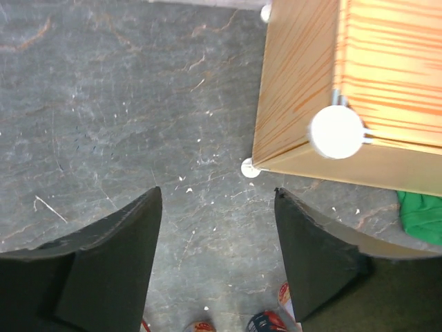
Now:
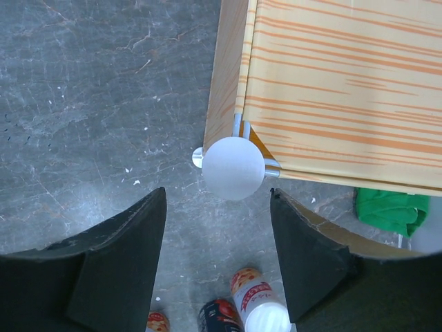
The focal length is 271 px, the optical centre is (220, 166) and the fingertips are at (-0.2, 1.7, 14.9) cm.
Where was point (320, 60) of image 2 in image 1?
[404, 48]
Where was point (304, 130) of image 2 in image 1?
[393, 104]
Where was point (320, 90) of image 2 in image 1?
[405, 72]
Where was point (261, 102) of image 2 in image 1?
[355, 80]
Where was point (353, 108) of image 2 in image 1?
[433, 86]
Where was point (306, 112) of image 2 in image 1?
[393, 90]
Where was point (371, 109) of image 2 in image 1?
out of view
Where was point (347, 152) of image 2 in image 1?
[430, 123]
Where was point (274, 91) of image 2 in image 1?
[365, 72]
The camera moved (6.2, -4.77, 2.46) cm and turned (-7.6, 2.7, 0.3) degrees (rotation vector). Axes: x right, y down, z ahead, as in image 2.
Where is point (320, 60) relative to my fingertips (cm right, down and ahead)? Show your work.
In image 1: (404, 48)
Lens distortion: small
Without the rotation = (404, 48) rotated by (7.6, -2.7, -0.3) degrees = (397, 6)
Disparity in x = 397 - 320 = 77 px
Pixels from centre = 397 - 220 = 177 px
Depth = (focal length · move right - pixels from centre · move ahead) / disparity = (271 · 6.2 - 177 · 2.46) / 77 = (1680.2 - 435.42) / 77 = 1244.78 / 77 = 16.2 cm
Right of the camera = (x - centre x) · depth / focal length = (320 - 220) · 16.2 / 271 = 6.0 cm
Down from the camera = (y - centre y) · depth / focal length = (60 - 166) · 16.2 / 271 = -6.3 cm
Offset = (right, down, depth) - fingertips = (6.0, -6.3, 16.2) - (-0.2, 1.7, 14.9) = (6.2, -8.0, 1.3) cm
Would the fingertips close on that exact spot? no
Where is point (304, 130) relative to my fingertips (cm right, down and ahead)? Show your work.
In image 1: (393, 104)
Lens distortion: small
Without the rotation = (393, 104) rotated by (7.6, -2.7, -0.3) degrees = (382, 66)
Disparity in x = 382 - 304 = 78 px
Pixels from centre = 382 - 220 = 162 px
Depth = (focal length · move right - pixels from centre · move ahead) / disparity = (271 · 6.2 - 162 · 2.46) / 78 = (1680.2 - 398.52) / 78 = 1281.68 / 78 = 16.4 cm
Right of the camera = (x - centre x) · depth / focal length = (304 - 220) · 16.4 / 271 = 5.1 cm
Down from the camera = (y - centre y) · depth / focal length = (130 - 166) · 16.4 / 271 = -2.2 cm
Offset = (right, down, depth) - fingertips = (5.1, -2.2, 16.4) - (-0.2, 1.7, 14.9) = (5.3, -3.9, 1.5) cm
Would the fingertips close on that exact spot? no
